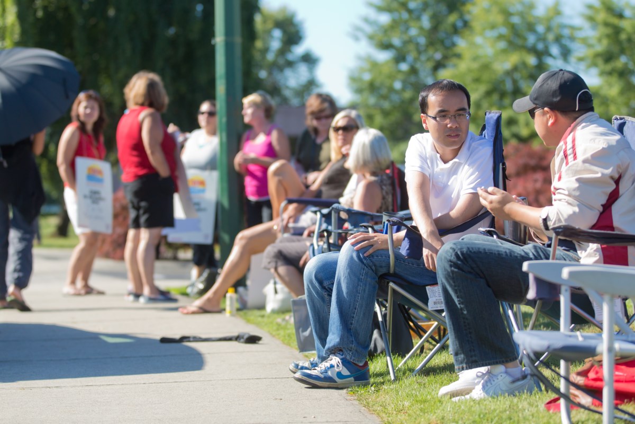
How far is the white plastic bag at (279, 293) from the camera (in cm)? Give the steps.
Opposite edges: (274, 278), (274, 312)
Real size ≈ 31.2 cm
Size in the image = 312 − 278 = 34 px
Focal length ≈ 1560 px
Depth = focal length × real size ÷ size in the image = 1560 × 31.2 ÷ 34 = 1431.5 cm
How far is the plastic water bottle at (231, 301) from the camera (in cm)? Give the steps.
Opposite edges: (231, 286), (230, 315)
Real size ≈ 26.2 cm
Size in the image = √((231 − 230)² + (315 − 286)²) = 29 px
Depth = focal length × real size ÷ size in the image = 1560 × 26.2 ÷ 29 = 1409.4 cm
